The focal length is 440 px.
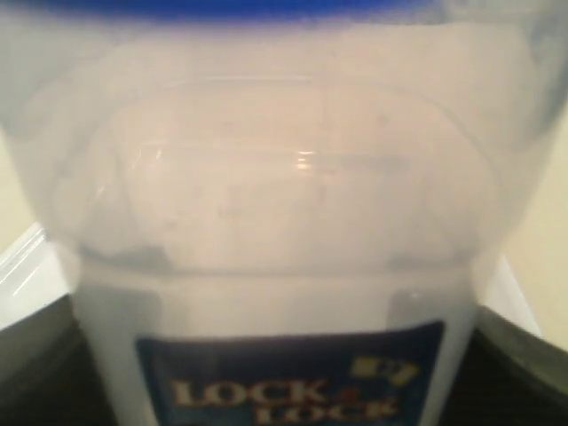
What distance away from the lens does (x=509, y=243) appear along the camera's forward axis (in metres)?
0.247

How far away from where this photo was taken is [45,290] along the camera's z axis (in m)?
0.221

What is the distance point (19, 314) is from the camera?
0.208 metres

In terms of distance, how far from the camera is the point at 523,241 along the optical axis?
0.249 metres

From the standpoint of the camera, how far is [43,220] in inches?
10.48

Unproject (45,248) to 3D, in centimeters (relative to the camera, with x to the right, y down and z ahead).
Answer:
(-13.3, 3.1, 24.9)

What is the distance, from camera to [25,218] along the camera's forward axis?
0.278 m

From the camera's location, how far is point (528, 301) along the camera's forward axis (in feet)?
0.691

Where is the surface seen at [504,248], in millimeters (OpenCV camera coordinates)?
(123, 31, 243)

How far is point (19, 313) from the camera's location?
208 millimetres

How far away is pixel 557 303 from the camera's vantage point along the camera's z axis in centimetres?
20.8
